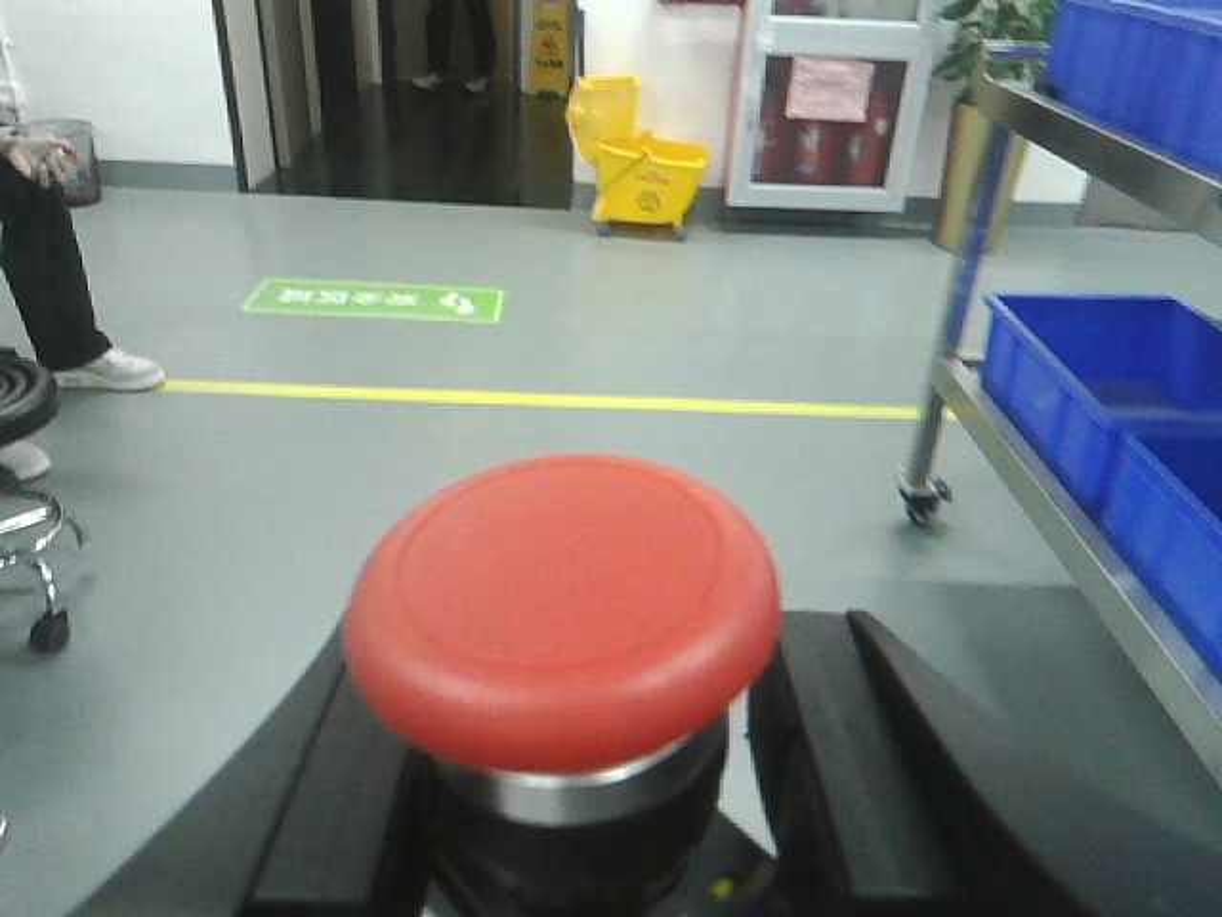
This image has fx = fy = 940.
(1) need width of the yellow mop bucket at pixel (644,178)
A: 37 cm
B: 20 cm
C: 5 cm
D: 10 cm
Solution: A
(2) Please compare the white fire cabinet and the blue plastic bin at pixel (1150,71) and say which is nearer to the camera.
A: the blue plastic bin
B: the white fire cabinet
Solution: A
